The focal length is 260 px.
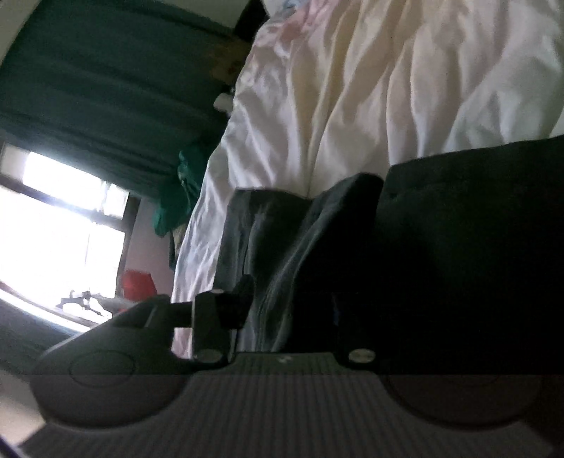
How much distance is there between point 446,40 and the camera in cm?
13.1

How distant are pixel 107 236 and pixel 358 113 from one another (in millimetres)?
1981

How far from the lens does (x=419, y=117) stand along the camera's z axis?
150 millimetres

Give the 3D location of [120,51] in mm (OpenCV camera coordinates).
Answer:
(-1137, -1149, 1238)

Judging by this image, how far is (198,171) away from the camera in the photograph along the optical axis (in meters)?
1.205

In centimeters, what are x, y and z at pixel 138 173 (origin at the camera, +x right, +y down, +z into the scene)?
(-93.3, -28.7, 143.5)

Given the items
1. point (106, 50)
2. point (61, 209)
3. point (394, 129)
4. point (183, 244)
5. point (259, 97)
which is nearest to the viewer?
point (394, 129)

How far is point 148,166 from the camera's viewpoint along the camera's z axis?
145.9cm

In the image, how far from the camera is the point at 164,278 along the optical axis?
154.7cm

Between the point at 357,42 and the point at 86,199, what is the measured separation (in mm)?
2004

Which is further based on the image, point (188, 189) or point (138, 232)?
point (138, 232)

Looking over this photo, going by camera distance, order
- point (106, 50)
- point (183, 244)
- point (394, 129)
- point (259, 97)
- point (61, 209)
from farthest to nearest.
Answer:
1. point (61, 209)
2. point (106, 50)
3. point (183, 244)
4. point (259, 97)
5. point (394, 129)

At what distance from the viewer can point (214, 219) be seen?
43.9 centimetres

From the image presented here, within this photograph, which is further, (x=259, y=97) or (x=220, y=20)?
(x=220, y=20)

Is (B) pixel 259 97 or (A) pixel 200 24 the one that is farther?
(A) pixel 200 24

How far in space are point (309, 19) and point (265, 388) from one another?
527mm

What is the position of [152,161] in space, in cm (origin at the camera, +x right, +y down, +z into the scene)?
(-85.0, -36.4, 146.5)

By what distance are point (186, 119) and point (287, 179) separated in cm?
153.2

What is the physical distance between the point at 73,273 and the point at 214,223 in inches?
74.97

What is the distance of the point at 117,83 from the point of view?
127.7 centimetres

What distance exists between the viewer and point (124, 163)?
1386mm

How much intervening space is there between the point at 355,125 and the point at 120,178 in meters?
1.627

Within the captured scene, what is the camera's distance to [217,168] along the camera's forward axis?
0.499 metres
